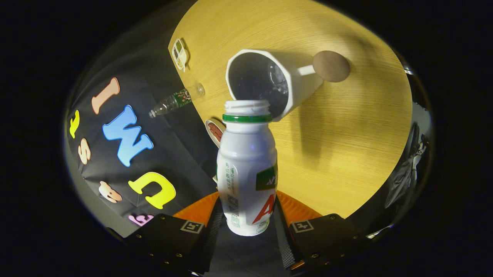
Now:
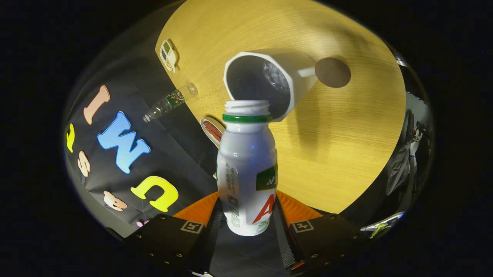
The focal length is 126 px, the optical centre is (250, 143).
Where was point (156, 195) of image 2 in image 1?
[153, 191]
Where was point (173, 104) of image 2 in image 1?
[180, 102]
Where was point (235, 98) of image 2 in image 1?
[236, 98]
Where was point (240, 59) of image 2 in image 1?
[242, 57]
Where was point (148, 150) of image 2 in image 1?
[151, 146]
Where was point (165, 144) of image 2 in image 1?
[169, 141]
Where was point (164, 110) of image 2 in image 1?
[170, 108]
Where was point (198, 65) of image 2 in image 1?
[207, 66]
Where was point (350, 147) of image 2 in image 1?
[353, 156]
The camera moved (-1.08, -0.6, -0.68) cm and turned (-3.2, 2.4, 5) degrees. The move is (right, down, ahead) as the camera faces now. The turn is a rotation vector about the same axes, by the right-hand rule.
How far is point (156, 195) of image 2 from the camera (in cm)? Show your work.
Match in image 1: (153, 191)
Lens distortion: too large to triangulate
Depth by eye ~ 60.3 cm
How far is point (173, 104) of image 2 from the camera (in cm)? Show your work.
Match in image 1: (180, 102)
Lens distortion: too large to triangulate
Depth by eye ~ 37.3 cm
